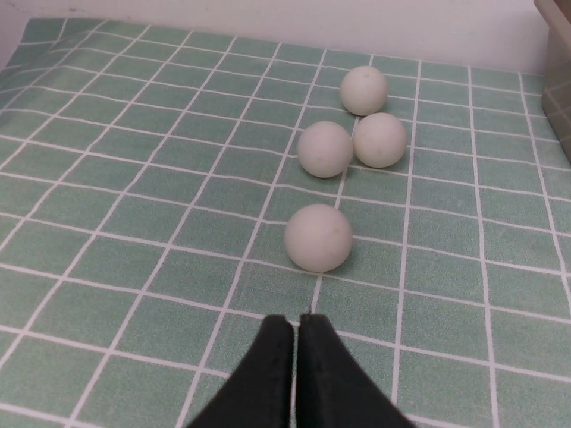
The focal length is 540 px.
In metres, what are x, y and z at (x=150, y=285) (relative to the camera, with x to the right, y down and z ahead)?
(-0.078, 0.042, 0.313)

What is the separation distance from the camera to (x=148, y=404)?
25.8 centimetres

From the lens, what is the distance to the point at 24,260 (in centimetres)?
32.2

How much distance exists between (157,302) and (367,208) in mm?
157

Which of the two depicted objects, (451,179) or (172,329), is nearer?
(172,329)

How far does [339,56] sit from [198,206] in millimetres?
265

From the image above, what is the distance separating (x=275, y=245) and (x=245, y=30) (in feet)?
1.043

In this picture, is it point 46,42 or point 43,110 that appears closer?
point 43,110

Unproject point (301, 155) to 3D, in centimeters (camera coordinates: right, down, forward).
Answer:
(1.2, -4.2, 38.5)

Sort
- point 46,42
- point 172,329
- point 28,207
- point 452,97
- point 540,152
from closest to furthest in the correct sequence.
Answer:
point 172,329 < point 28,207 < point 540,152 < point 452,97 < point 46,42

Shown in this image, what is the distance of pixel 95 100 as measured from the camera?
18.20 inches

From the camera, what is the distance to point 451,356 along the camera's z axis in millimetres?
287

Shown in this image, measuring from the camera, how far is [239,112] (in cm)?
46.0

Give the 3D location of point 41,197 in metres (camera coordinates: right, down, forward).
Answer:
(-0.165, -0.011, 0.365)

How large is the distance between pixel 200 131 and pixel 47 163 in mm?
117

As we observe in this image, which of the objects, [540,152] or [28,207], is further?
[540,152]

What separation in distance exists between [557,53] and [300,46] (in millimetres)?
241

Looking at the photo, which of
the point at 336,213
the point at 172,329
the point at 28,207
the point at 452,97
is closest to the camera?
the point at 172,329

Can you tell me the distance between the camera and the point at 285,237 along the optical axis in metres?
0.322

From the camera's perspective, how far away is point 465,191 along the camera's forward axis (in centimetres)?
39.4

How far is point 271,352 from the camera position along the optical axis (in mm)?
95

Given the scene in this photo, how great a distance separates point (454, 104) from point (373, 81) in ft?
0.300

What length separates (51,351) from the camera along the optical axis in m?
0.276
